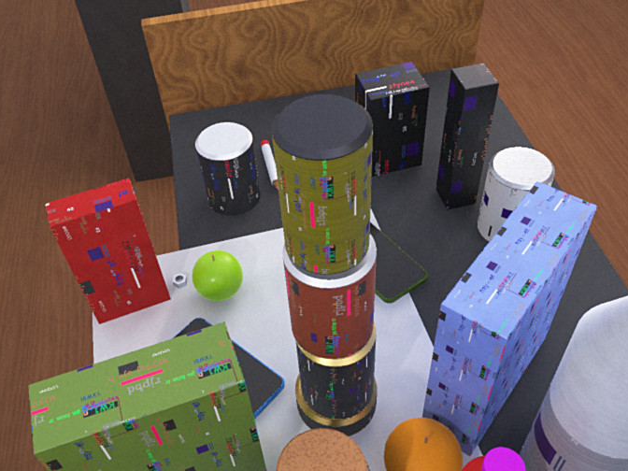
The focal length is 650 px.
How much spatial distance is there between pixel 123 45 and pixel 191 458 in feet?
5.236

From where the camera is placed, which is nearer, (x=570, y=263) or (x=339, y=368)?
(x=339, y=368)

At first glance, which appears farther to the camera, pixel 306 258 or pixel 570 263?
pixel 570 263

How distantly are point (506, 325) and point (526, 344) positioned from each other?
0.128 meters

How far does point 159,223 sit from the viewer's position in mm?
2130

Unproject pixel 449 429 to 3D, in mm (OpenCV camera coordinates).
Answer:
(128, 184, 625)

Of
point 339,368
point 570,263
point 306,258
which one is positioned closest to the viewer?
point 306,258

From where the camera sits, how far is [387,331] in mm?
759

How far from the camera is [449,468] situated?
1.941 feet

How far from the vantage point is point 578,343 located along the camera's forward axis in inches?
18.39

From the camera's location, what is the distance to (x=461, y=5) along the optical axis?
106.4cm

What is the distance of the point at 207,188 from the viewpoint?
86.9 cm

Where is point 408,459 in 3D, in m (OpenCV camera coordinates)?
(0.086, 0.202, 0.593)

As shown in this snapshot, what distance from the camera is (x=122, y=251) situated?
2.348 ft

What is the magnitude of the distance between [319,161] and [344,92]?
696 millimetres

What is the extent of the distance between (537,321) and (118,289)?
0.458 metres

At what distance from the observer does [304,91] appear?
1124 millimetres

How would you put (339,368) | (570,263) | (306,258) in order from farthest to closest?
(570,263), (339,368), (306,258)

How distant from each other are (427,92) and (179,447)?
21.55 inches

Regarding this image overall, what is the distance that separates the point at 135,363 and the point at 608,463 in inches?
14.57

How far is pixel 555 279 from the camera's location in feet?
1.897

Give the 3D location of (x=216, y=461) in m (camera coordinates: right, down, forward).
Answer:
(-0.085, 0.197, 0.566)
